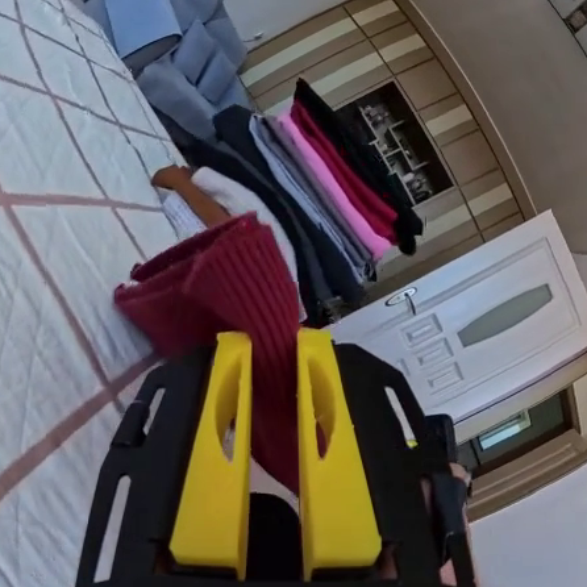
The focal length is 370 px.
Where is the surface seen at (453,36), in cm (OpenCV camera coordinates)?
(168.6, -270.1, 317.6)

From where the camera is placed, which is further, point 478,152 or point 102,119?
point 478,152

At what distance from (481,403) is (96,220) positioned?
8.166 ft

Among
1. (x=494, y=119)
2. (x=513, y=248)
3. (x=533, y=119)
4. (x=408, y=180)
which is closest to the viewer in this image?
(x=513, y=248)

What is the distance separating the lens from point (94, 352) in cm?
30.6

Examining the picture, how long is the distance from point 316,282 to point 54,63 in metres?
0.620

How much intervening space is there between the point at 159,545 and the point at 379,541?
1.67 inches

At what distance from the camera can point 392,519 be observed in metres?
0.063

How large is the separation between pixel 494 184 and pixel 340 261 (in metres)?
3.966

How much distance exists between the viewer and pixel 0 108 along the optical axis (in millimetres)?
324

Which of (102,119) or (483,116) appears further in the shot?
(483,116)

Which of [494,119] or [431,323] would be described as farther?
[494,119]

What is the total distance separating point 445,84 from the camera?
11.910 feet

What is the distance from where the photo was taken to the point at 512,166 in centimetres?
352.1

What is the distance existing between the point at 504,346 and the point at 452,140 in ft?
8.472

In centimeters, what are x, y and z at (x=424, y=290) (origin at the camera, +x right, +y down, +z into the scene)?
(82.9, -3.3, 227.3)

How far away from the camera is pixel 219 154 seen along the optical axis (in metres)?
0.618

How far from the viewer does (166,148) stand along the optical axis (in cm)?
84.8

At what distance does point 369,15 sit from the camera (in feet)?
11.803

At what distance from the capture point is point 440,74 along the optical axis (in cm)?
361.6

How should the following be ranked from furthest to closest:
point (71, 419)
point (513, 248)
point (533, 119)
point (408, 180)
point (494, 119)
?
point (408, 180) → point (494, 119) → point (533, 119) → point (513, 248) → point (71, 419)

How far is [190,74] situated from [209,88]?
40.1 cm

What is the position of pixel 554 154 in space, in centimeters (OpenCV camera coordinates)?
(237.4, -131.2, 279.6)
